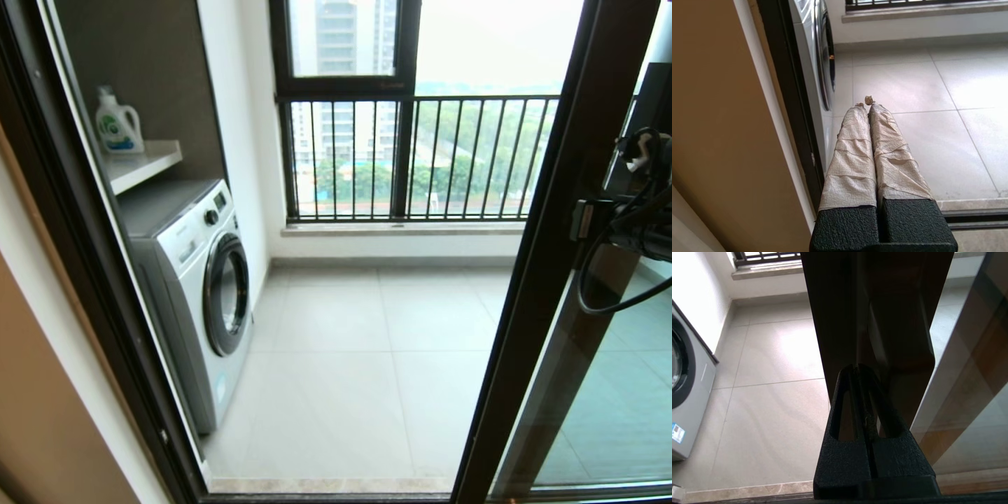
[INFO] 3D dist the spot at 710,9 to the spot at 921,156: 114.7 centimeters
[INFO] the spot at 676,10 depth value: 40.7 centimeters
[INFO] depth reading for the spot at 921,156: 132.7 centimeters
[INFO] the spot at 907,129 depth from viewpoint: 148.3 centimeters
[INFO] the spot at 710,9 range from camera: 40.3 centimeters
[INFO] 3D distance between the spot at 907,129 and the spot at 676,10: 125.6 centimeters
